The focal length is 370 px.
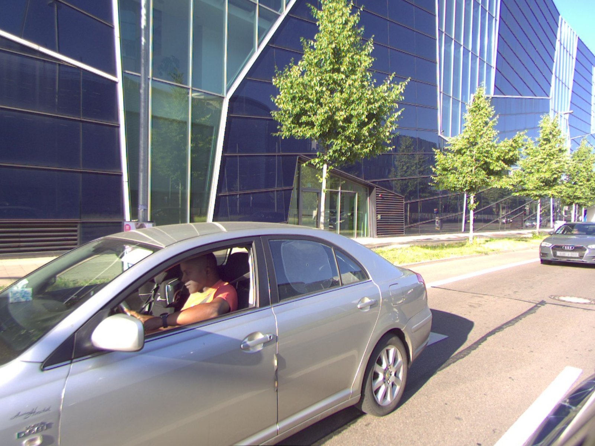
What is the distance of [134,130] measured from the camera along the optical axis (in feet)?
35.7

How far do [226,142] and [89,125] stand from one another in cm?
446

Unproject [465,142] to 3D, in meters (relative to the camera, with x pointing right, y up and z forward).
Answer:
(7.80, 3.60, 17.66)

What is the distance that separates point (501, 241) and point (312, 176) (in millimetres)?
11294

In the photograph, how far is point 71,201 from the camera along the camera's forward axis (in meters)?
9.71

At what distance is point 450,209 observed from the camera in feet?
82.9

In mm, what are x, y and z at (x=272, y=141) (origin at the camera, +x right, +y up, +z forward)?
(-987, 3114, 14506)

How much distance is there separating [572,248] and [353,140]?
24.7 ft

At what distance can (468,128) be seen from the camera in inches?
698

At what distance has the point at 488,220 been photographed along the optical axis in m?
29.7

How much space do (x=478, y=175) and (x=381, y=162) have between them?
15.0 ft

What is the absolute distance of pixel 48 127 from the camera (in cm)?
928

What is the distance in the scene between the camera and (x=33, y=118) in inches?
355

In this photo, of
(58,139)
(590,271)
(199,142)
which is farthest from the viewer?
(199,142)

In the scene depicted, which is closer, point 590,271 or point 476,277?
point 476,277

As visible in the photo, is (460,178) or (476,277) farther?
(460,178)

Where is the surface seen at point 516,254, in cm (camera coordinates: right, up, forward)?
(846, -118, 1491)

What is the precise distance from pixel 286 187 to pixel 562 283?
964cm

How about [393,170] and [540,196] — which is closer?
[393,170]

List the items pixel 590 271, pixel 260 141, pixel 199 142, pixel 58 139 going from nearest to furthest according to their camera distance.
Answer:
pixel 58 139, pixel 590 271, pixel 260 141, pixel 199 142

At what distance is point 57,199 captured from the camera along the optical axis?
9453mm

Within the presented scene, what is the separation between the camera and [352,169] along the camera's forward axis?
18.0 meters

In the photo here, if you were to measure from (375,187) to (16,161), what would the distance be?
15.3 meters
